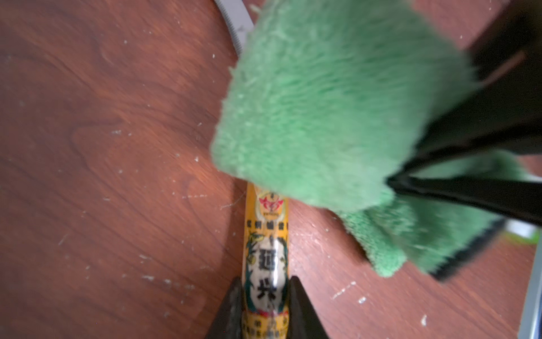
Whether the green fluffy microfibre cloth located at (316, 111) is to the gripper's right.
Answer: yep
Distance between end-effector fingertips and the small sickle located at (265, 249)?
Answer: 27 millimetres
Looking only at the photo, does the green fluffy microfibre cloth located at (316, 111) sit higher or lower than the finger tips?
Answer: higher
